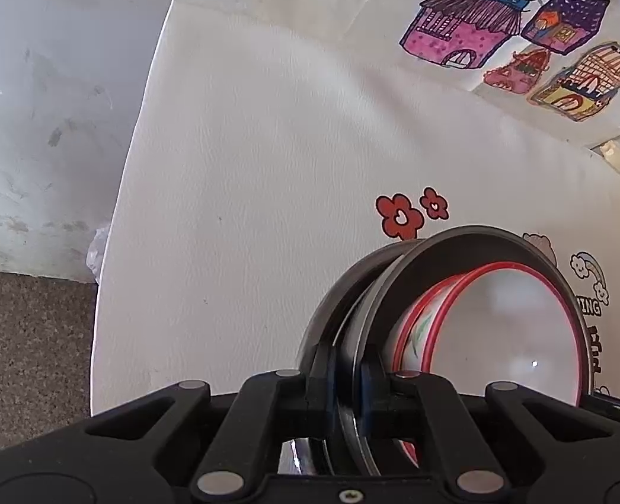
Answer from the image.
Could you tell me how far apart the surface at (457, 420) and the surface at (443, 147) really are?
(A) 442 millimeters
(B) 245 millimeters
B
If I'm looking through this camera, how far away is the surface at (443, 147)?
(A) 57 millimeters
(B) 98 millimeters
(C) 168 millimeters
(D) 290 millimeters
D
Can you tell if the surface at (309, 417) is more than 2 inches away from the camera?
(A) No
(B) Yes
B
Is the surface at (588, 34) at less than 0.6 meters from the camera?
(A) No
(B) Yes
B
